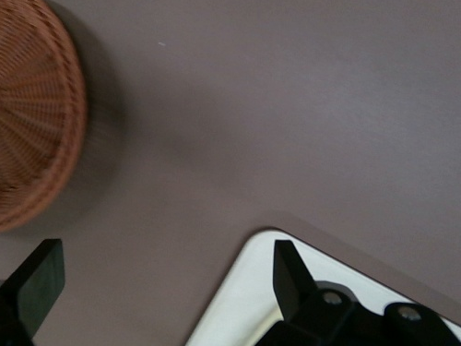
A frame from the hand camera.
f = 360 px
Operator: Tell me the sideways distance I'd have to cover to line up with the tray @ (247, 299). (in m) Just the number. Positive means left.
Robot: -0.07
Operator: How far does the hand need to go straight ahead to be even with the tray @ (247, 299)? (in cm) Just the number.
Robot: 23
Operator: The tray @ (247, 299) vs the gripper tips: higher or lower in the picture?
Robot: lower
